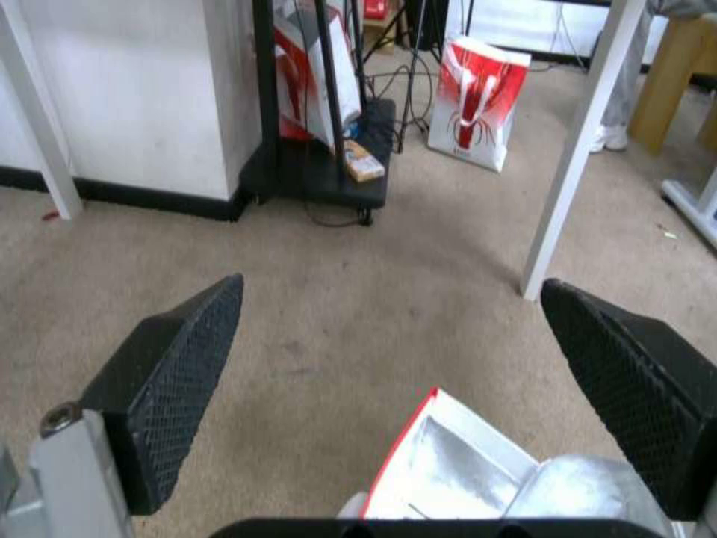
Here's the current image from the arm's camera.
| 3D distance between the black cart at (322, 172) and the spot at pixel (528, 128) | 109 centimetres. |
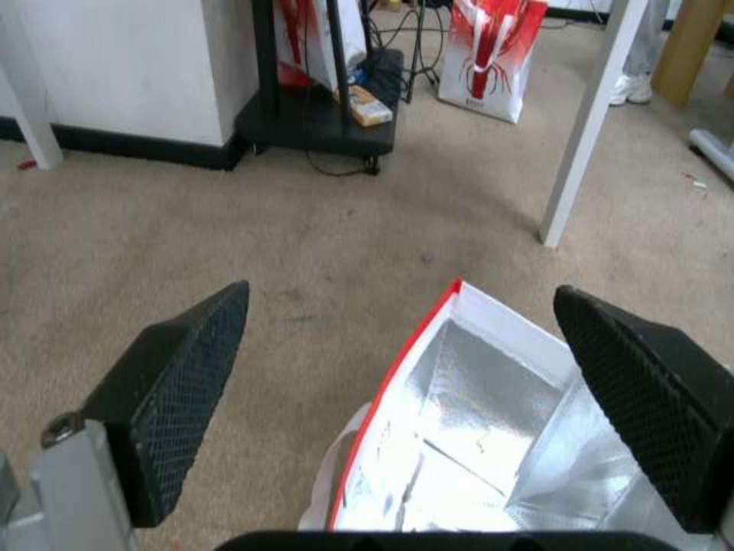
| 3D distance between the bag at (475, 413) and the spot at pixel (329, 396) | 30 centimetres. |
